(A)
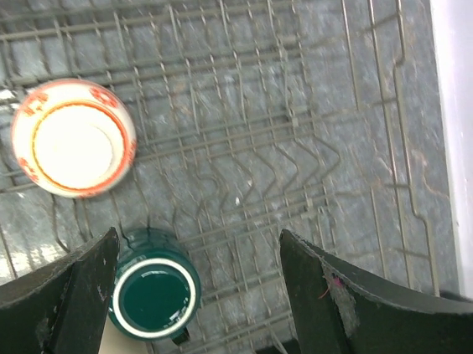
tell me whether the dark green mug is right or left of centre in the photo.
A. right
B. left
B
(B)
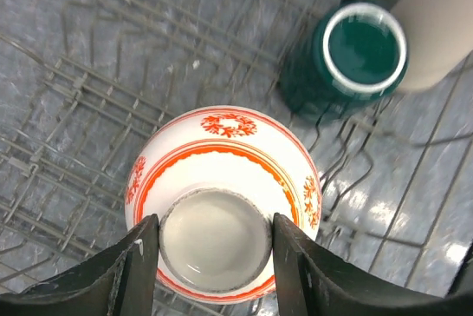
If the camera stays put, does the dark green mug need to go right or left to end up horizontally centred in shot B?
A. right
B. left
B
